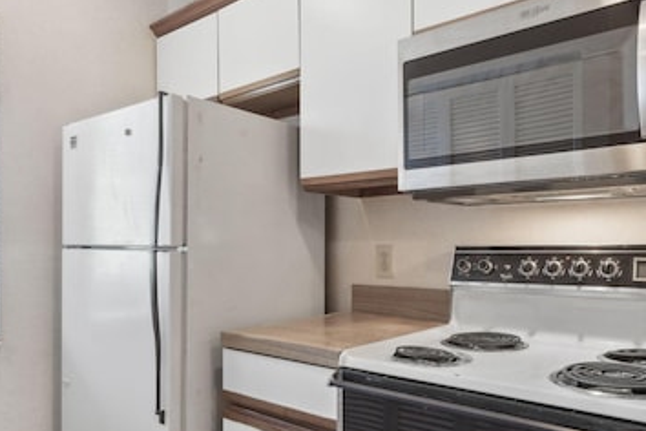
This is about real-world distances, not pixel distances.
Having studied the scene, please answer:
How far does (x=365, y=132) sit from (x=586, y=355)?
0.95 m

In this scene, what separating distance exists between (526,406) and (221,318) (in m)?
1.08

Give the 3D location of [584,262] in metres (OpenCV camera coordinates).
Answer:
(0.78, 0.14, 1.49)

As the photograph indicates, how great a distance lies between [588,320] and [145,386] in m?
1.38

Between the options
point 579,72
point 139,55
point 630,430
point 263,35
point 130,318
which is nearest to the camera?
point 630,430

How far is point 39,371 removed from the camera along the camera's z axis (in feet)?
7.28

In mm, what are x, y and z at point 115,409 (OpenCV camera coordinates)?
(-704, 673, 1822)

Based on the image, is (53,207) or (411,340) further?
(53,207)

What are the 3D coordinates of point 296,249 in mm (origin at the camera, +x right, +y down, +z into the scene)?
(-94, 137, 2050)

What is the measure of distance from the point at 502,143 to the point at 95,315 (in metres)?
1.51

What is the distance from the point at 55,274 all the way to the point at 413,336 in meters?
1.56

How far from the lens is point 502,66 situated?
54.8 inches

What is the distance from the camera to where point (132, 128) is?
183cm

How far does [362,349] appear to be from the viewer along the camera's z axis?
1391 mm

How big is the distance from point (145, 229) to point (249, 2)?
1017mm

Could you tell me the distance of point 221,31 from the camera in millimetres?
2306

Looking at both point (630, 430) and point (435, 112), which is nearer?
point (630, 430)

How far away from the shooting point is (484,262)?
170cm

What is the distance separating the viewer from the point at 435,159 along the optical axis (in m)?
1.52

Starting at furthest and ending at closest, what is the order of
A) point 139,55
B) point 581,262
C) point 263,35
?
point 139,55
point 263,35
point 581,262

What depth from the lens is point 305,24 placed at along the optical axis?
1.95 metres

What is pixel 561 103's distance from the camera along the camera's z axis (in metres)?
1.28

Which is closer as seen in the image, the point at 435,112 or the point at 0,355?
the point at 435,112
